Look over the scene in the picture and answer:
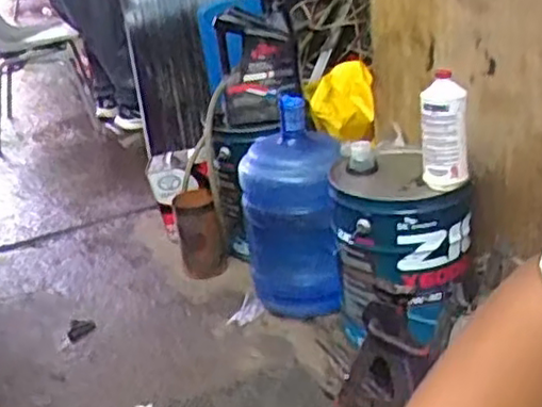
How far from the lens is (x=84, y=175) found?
259.7 centimetres

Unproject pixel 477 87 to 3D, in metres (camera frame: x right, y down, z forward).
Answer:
(0.392, -0.219, 1.396)

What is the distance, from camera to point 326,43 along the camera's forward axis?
2151 millimetres

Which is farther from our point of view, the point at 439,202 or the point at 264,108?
the point at 264,108

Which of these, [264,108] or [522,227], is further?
[264,108]

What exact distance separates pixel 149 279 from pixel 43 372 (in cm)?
42.9

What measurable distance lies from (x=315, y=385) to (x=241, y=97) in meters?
0.72

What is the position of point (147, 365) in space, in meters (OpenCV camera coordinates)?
(-0.271, 0.356, 1.627)

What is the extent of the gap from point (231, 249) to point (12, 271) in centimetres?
66.3

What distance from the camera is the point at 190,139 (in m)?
2.39

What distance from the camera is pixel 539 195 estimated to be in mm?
1352

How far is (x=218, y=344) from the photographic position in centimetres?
166.8

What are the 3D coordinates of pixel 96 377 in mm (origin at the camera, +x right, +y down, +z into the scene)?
(-379, 377, 1612)

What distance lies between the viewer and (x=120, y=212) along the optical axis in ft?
7.83

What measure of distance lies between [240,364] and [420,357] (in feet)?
1.50

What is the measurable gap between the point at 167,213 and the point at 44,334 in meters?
0.49

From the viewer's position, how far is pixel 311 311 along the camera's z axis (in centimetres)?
167.0

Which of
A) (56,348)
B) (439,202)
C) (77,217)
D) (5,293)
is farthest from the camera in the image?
(77,217)

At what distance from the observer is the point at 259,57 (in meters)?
1.81

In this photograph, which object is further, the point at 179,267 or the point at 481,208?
the point at 179,267

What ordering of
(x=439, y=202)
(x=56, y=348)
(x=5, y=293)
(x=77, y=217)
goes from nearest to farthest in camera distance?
1. (x=439, y=202)
2. (x=56, y=348)
3. (x=5, y=293)
4. (x=77, y=217)

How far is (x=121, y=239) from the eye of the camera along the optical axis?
88.65 inches

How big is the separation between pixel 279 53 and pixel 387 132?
0.32 metres
